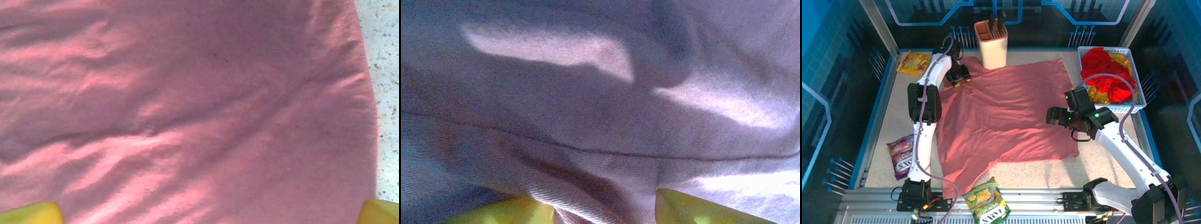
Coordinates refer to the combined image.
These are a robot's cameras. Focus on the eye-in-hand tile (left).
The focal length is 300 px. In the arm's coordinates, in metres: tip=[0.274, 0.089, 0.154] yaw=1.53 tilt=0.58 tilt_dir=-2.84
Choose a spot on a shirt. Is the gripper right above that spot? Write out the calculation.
Shirt: at (174, 73)
Going straight down, the gripper lands at: (248, 165)
Offset right in the picture ≈ -0.060 m
Offset up in the picture ≈ 0.076 m
Picture right, in the arm's axes = (cos(yaw), sin(yaw)) = (cos(1.53), sin(1.53)) = (0.041, 0.999)
Picture up, in the arm's axes = (-sin(yaw), cos(yaw)) = (-0.999, 0.041)
Move = offset right × picture right + offset up × picture up = -0.060 × (0.041, 0.999) + 0.076 × (-0.999, 0.041) = (-0.078, -0.057) m
Goal = tip + move = (0.274, 0.089) + (-0.078, -0.057) = (0.196, 0.032) m
Length of the move = √((-0.078)² + (-0.057)²) = 0.097 m
Lined up (within 0.02 m)? 0.097 ≥ 0.02, so no
